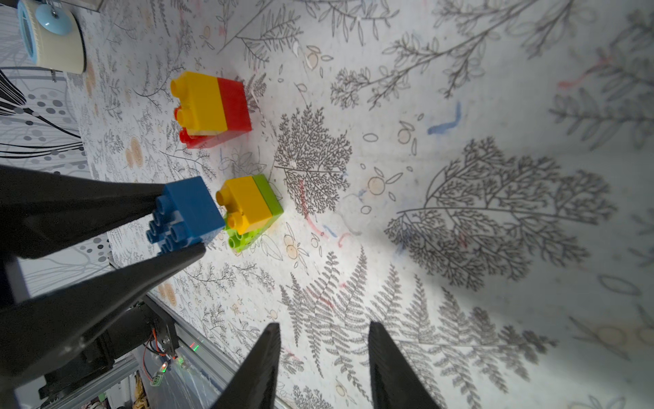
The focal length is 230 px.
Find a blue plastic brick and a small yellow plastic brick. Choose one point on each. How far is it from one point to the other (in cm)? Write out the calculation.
Blue plastic brick: at (187, 222), depth ≈ 11.9 cm
Small yellow plastic brick: at (239, 196), depth ≈ 14.6 cm
Offset across the image ≈ 2.2 cm
Depth offset = 14.6 − 11.9 = 2.7 cm
Total distance = √(offset across the image² + depth offset²) = √(2.2² + 2.7²) = 3.5 cm
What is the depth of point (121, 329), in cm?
37.2
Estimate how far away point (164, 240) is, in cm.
14.2
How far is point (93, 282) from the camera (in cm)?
9.2
